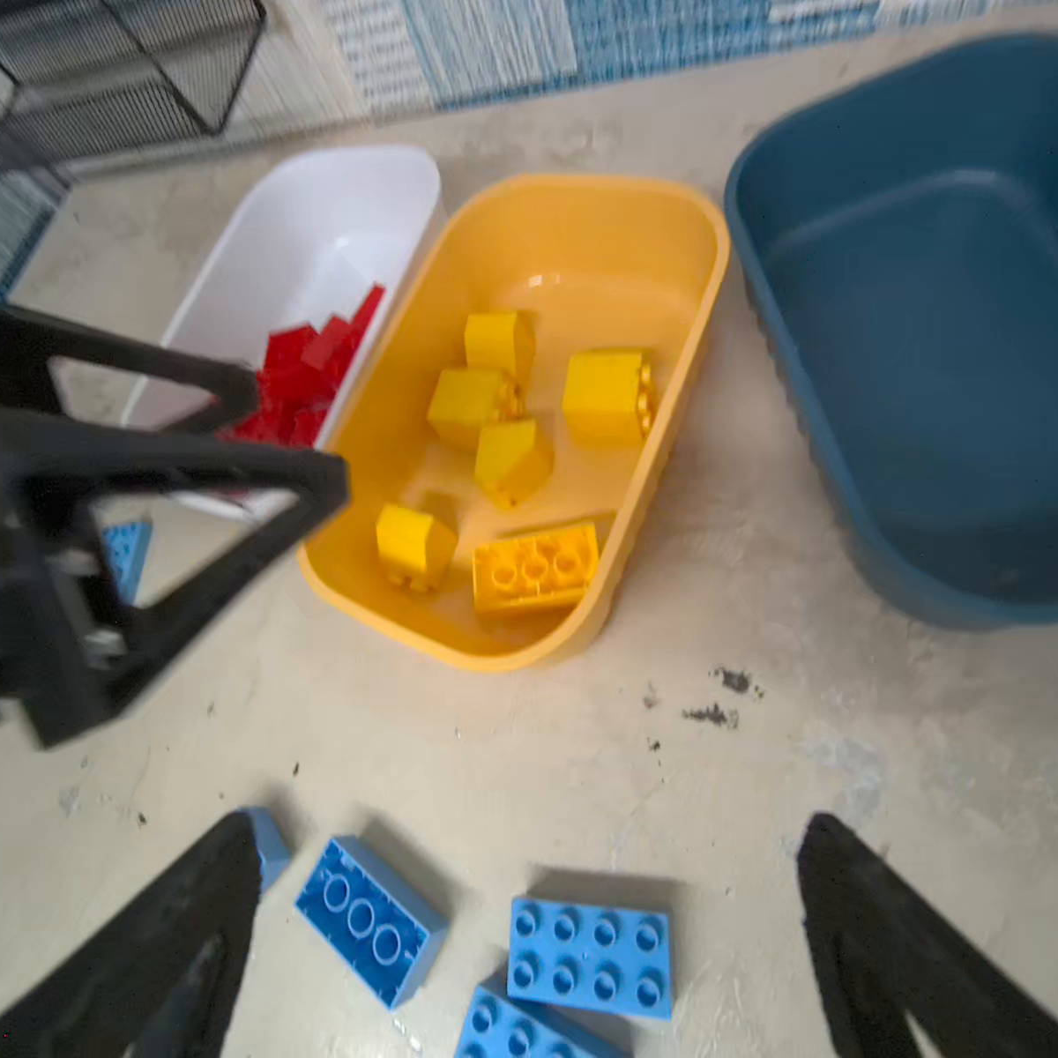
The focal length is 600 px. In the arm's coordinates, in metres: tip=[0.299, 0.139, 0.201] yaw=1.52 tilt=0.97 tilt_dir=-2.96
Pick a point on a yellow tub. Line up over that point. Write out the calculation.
Yellow tub: pixel (600, 255)
Where the gripper would land: (663, 849)
Offset right in the picture ≈ -0.001 m
Offset up in the picture ≈ 0.290 m
Picture right, in the arm's axes = (cos(yaw), sin(yaw)) = (cos(1.52), sin(1.52)) = (0.051, 0.999)
Picture up, in the arm's axes = (-sin(yaw), cos(yaw)) = (-0.999, 0.051)
Move = offset right · picture right + offset up · picture up = -0.001 · (0.051, 0.999) + 0.290 · (-0.999, 0.051) = (-0.290, 0.014) m
Goal = tip + move = (0.299, 0.139) + (-0.290, 0.014) = (0.009, 0.153) m
Distance to move = √((-0.290)² + 0.014²) = 0.290 m
Already lined up (within 0.02 m)? 0.290 ≥ 0.02, so no
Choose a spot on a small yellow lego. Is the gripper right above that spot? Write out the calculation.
Small yellow lego: pixel (412, 538)
Where the gripper would land: (663, 849)
Offset right in the picture ≈ -0.109 m
Offset up in the picture ≈ 0.135 m
Picture right, in the arm's axes = (cos(yaw), sin(yaw)) = (cos(1.52), sin(1.52)) = (0.051, 0.999)
Picture up, in the arm's axes = (-sin(yaw), cos(yaw)) = (-0.999, 0.051)
Move = offset right · picture right + offset up · picture up = -0.109 · (0.051, 0.999) + 0.135 · (-0.999, 0.051) = (-0.140, -0.102) m
Goal = tip + move = (0.299, 0.139) + (-0.140, -0.102) = (0.159, 0.037) m
Distance to move = √((-0.140)² + (-0.102)²) = 0.173 m
Lined up (within 0.02 m)? 0.173 ≥ 0.02, so no
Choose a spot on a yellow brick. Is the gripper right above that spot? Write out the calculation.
Yellow brick: pixel (512, 460)
Where the gripper would land: (663, 849)
Offset right in the picture ≈ -0.054 m
Offset up in the picture ≈ 0.166 m
Picture right, in the arm's axes = (cos(yaw), sin(yaw)) = (cos(1.52), sin(1.52)) = (0.051, 0.999)
Picture up, in the arm's axes = (-sin(yaw), cos(yaw)) = (-0.999, 0.051)
Move = offset right · picture right + offset up · picture up = -0.054 · (0.051, 0.999) + 0.166 · (-0.999, 0.051) = (-0.169, -0.045) m
Goal = tip + move = (0.299, 0.139) + (-0.169, -0.045) = (0.130, 0.094) m
Distance to move = √((-0.169)² + (-0.045)²) = 0.175 m
Lined up (within 0.02 m)? 0.175 ≥ 0.02, so no
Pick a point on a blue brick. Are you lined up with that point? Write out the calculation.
Blue brick: pixel (359, 905)
Where the gripper would land: (663, 849)
Offset right in the picture ≈ -0.133 m
Offset up in the picture ≈ -0.021 m
Picture right, in the arm's axes = (cos(yaw), sin(yaw)) = (cos(1.52), sin(1.52)) = (0.051, 0.999)
Picture up, in the arm's axes = (-sin(yaw), cos(yaw)) = (-0.999, 0.051)
Move = offset right · picture right + offset up · picture up = -0.133 · (0.051, 0.999) + (-0.021) · (-0.999, 0.051) = (0.014, -0.134) m
Goal = tip + move = (0.299, 0.139) + (0.014, -0.134) = (0.313, 0.005) m
Distance to move = √(0.014² + (-0.134)²) = 0.135 m
Lined up (within 0.02 m)? 0.135 ≥ 0.02, so no
